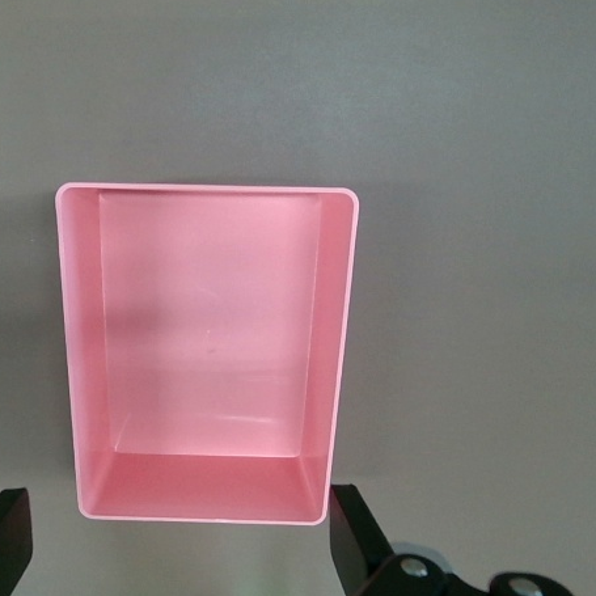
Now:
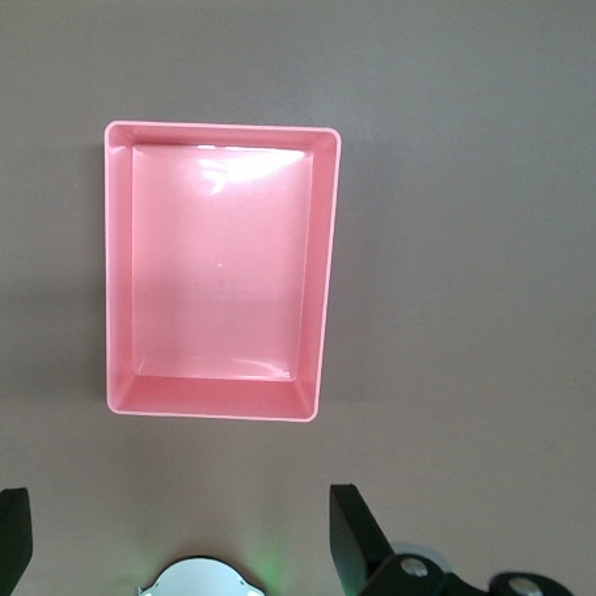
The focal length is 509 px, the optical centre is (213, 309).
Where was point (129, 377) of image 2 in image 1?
[104, 458]
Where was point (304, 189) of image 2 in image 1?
[310, 242]
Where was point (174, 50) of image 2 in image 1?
[145, 73]
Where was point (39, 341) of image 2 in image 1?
[0, 417]
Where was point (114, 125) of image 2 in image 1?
[70, 186]
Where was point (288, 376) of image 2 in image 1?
[292, 452]
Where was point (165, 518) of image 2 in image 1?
out of view
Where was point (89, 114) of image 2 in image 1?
[42, 155]
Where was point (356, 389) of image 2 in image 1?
[369, 465]
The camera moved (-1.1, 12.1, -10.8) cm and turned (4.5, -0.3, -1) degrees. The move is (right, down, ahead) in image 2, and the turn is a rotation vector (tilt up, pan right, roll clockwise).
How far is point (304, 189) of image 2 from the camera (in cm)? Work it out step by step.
Same point in image 1: (310, 242)
Lens distortion: small
Without the rotation = (310, 242) rotated by (-4.5, 0.3, 1) degrees = (313, 284)
Parallax in y = 284 − 189 = 95 px
Pixels from centre = 284 − 309 = -25 px
Depth = (focal length × move down − pixels from centre × move ahead) / parallax = (509 × 12.1 − (-25) × (-10.8)) / 95 = (6158.9 − 270) / 95 = 5888.9 / 95 = 62.0 cm
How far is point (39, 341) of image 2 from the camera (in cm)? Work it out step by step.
Same point in image 1: (0, 417)
Lens distortion: small
Without the rotation = (0, 417) rotated by (-4.5, 0.3, 1) degrees = (-3, 455)
Parallax in y = 455 − 341 = 114 px
Pixels from centre = 455 − 309 = 146 px
Depth = (focal length × move down − pixels from centre × move ahead) / parallax = (509 × 12.1 − 146 × (-10.8)) / 114 = (6158.9 − (-1576.8)) / 114 = 7735.7 / 114 = 67.9 cm
